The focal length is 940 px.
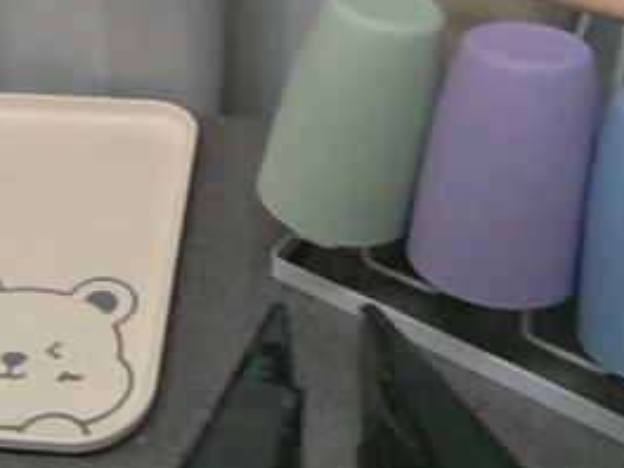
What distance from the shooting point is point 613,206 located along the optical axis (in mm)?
372

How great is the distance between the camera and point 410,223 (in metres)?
0.440

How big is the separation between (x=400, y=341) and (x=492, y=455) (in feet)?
0.057

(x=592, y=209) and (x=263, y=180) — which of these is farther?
(x=263, y=180)

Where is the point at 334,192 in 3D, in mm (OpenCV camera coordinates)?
(9, -19, 427)

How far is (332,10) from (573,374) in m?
0.202

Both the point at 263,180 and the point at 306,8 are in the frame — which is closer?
the point at 263,180

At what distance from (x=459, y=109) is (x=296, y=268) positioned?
0.144 meters

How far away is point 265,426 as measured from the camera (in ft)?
0.266

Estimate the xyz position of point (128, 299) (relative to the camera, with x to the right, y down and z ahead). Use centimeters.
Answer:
(-9.4, 3.3, 48.1)

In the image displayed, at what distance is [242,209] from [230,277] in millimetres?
59

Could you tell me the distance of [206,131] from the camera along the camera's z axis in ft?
2.004

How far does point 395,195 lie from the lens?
42.9cm

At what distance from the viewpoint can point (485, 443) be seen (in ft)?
0.271

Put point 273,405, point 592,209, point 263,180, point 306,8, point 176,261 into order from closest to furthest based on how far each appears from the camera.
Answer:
point 273,405
point 592,209
point 263,180
point 176,261
point 306,8

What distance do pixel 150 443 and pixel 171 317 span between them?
0.077 metres

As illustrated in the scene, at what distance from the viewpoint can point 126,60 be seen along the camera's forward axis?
1.972 feet

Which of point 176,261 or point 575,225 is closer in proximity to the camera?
point 575,225

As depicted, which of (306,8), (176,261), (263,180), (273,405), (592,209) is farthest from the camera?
(306,8)

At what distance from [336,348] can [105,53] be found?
0.851ft

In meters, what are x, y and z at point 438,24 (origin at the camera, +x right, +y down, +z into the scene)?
(0.053, -0.089, 0.399)

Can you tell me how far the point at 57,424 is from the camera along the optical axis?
41.8cm

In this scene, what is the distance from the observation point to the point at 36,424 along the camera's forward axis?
1.370 ft
